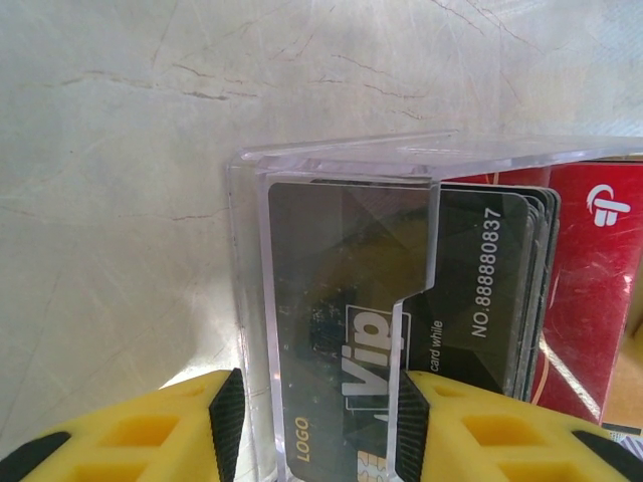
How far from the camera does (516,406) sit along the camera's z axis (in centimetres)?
7.0

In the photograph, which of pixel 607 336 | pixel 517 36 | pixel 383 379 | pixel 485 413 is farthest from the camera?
pixel 517 36

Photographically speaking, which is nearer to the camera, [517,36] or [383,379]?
[383,379]

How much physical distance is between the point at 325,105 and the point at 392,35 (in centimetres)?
3.4

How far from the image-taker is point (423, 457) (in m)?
0.071

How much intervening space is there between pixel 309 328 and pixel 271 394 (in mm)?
30

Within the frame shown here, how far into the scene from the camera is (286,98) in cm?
10.0

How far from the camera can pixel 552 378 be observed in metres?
0.122

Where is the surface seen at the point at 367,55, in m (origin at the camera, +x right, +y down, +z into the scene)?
(0.015, -0.054, 0.113)

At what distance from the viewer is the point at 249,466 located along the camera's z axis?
4.73 inches

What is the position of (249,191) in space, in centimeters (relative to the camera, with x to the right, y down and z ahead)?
(-1.7, -1.3, 9.9)

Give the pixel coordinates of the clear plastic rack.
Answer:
[252, 302]

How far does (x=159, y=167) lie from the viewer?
0.275 feet

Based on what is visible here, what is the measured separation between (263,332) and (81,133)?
2.63 inches

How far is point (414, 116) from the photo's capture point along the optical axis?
13.2cm

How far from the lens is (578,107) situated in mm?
219

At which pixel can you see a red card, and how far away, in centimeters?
(593, 282), 10.8 centimeters

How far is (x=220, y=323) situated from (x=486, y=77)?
0.449 ft

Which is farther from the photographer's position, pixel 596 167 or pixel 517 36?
pixel 517 36
